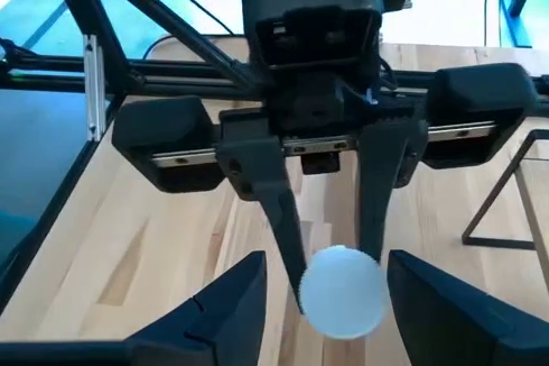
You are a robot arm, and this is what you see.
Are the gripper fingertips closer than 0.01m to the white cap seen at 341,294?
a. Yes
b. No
b.
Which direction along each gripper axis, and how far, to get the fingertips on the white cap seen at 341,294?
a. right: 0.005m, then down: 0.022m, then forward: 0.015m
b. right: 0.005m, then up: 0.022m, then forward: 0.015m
a.
